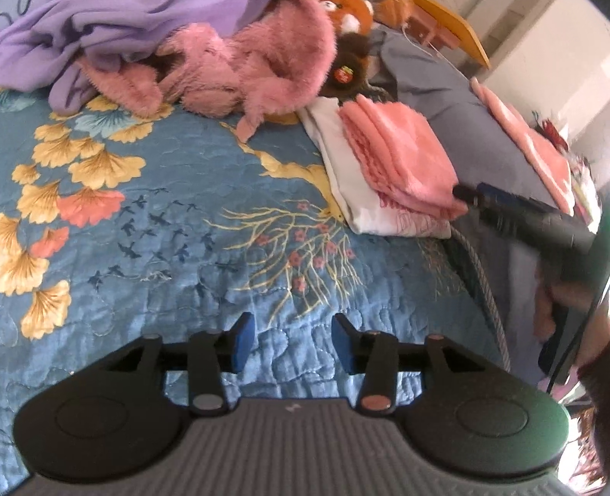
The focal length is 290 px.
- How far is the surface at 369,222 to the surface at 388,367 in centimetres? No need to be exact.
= 20
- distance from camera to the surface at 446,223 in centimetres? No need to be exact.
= 34
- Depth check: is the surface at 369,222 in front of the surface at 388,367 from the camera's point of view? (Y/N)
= N
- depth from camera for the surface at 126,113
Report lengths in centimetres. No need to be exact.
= 23
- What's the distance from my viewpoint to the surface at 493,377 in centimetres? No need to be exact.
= 6
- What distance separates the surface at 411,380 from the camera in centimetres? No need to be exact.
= 21
